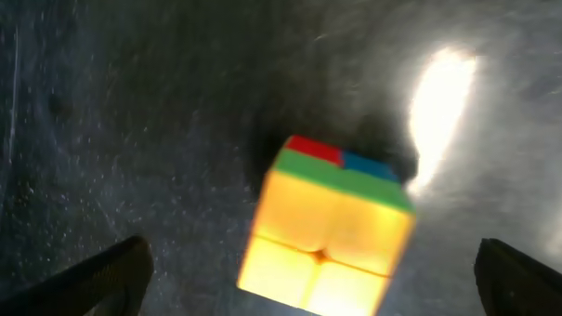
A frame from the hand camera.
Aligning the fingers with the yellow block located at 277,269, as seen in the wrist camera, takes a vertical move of 15 mm down.
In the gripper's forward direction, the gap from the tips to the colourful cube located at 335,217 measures 6 mm.
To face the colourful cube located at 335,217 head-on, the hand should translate 13 mm right and 6 mm up.
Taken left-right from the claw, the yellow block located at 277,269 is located 7 mm left.
